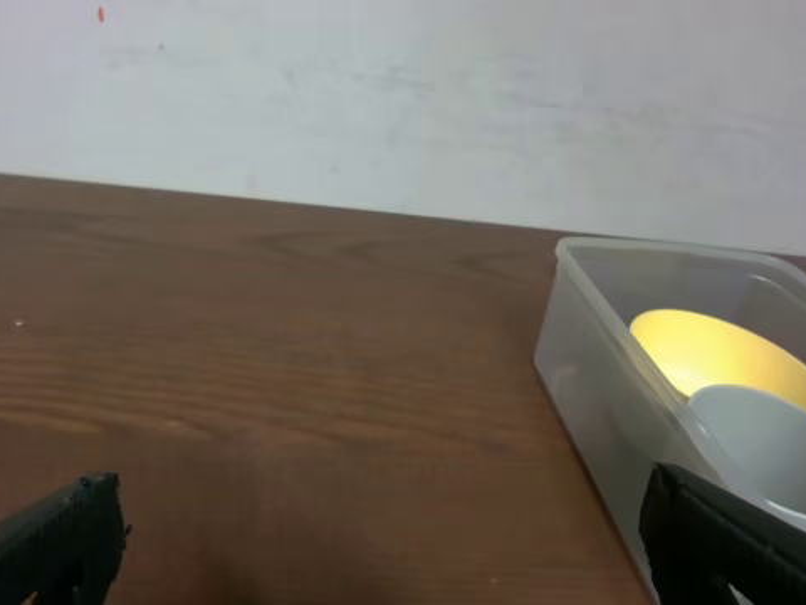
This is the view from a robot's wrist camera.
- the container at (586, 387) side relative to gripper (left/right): right
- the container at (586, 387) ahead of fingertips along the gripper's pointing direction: 20 cm
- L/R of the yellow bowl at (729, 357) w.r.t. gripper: right
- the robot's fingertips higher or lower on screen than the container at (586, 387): lower
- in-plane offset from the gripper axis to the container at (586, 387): 13 cm to the right / 12 cm down
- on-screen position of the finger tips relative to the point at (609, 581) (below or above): above
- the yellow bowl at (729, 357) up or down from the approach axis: down
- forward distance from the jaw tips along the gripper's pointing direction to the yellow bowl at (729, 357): 24 cm
